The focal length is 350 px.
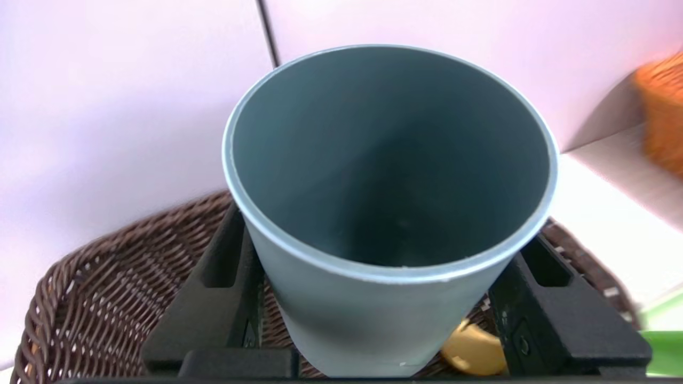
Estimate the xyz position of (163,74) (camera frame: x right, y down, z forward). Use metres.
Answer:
(-0.097, -0.066, 0.186)

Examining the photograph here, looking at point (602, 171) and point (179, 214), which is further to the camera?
point (602, 171)

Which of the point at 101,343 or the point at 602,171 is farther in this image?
the point at 602,171

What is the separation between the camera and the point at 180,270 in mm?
252

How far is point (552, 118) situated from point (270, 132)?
1.149ft

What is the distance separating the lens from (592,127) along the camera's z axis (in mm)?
383

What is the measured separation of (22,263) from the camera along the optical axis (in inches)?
9.00

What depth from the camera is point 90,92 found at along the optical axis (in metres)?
0.179

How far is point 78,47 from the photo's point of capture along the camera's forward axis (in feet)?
0.541

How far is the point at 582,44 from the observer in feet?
0.966

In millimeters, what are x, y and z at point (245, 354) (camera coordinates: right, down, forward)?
(-18, 30, 63)

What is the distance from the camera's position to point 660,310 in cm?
25.2

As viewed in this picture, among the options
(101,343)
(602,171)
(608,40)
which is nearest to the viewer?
(101,343)

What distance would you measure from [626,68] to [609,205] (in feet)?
0.456

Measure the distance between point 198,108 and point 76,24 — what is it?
6.6 cm

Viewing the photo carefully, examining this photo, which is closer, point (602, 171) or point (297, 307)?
point (297, 307)

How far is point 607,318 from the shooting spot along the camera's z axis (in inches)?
2.86

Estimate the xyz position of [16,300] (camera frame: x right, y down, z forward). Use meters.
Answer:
(-0.234, 0.077, 0.246)

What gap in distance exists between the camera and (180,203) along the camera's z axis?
24.3cm

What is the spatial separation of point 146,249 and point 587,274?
0.879 feet

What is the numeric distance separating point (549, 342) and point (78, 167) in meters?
0.243

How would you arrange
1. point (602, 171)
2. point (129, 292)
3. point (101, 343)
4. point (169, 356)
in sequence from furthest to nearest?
point (602, 171)
point (129, 292)
point (101, 343)
point (169, 356)

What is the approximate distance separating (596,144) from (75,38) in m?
0.480
